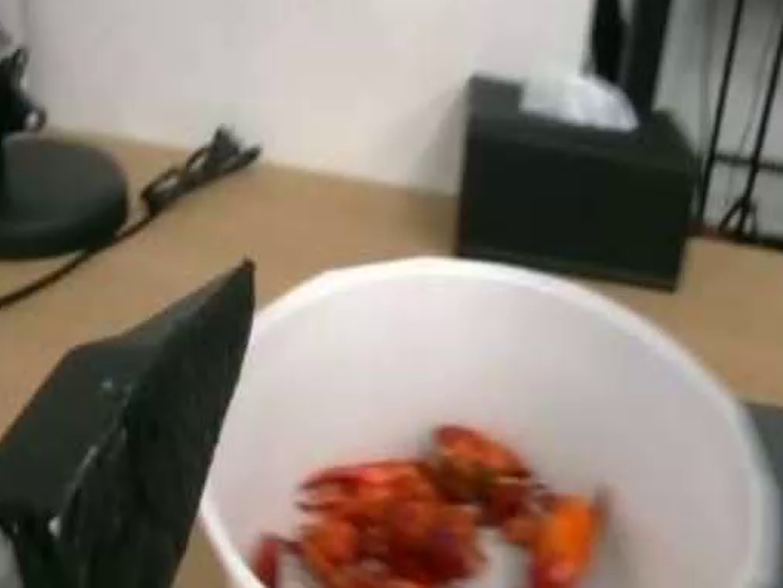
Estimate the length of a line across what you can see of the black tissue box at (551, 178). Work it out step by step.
True size ≈ 19.5 cm
Opposite edges: (464, 164), (693, 203)
Size in the image = sqrt((693 - 464)^2 + (203 - 164)^2) = 232 px
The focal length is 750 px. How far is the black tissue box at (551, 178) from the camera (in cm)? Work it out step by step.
Depth = focal length * true size / size in the image = 750 * 19.5 / 232 = 63.0 cm
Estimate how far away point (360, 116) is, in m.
0.744
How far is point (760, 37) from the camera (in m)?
2.873
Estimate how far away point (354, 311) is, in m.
0.387
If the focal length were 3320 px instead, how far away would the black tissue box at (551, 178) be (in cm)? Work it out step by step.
Depth = focal length * true size / size in the image = 3320 * 19.5 / 232 = 279.1 cm
